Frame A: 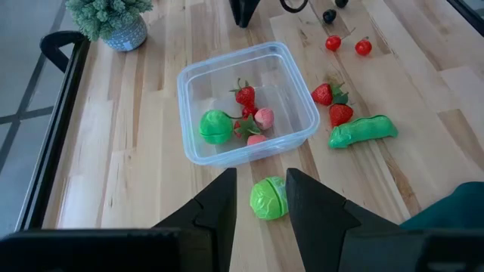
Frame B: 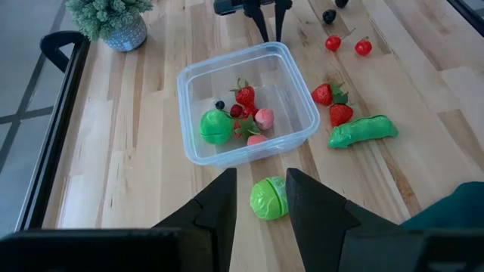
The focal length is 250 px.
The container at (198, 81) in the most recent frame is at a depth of 40.4 centimeters.
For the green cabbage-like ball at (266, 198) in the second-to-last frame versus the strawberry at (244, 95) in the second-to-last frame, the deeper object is the strawberry.
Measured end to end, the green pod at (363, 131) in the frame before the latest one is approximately 8.3 centimeters.
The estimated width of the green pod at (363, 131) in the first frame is 3.2 centimeters.
